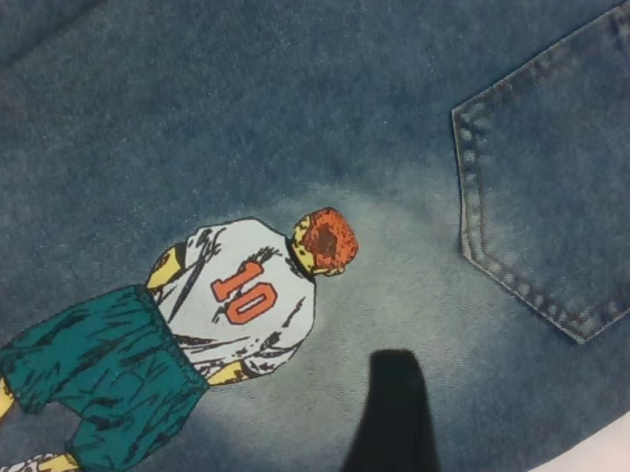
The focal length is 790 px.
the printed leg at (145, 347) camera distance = 291 mm
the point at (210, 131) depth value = 300 mm
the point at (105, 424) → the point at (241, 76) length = 138 mm
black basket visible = no
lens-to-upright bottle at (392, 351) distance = not in this picture
